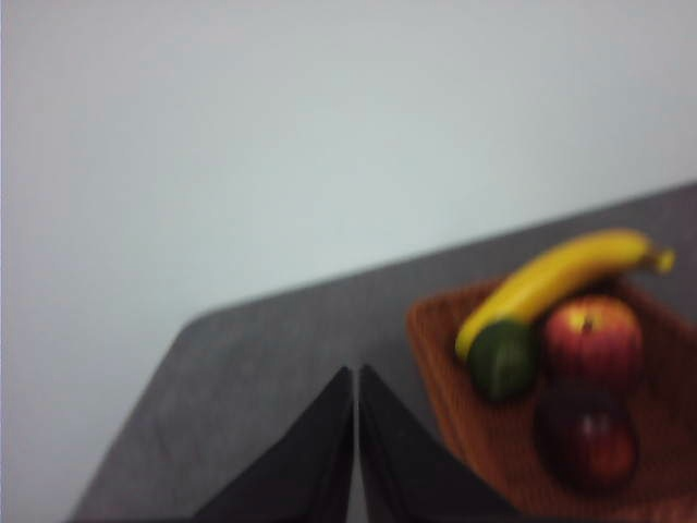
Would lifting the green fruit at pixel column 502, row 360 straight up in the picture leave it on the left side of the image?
no
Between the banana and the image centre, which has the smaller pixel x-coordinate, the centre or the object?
the centre
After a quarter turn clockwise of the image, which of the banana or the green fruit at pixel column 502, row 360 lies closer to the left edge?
the green fruit
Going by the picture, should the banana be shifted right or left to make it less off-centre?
left
